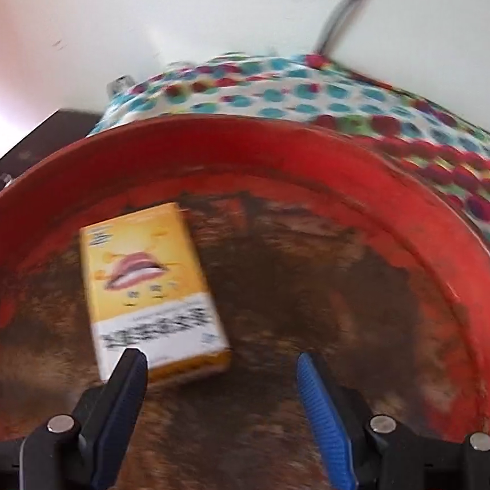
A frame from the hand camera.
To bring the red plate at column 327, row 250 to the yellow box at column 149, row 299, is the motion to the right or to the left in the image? Left
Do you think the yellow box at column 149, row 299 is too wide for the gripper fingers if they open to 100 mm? No
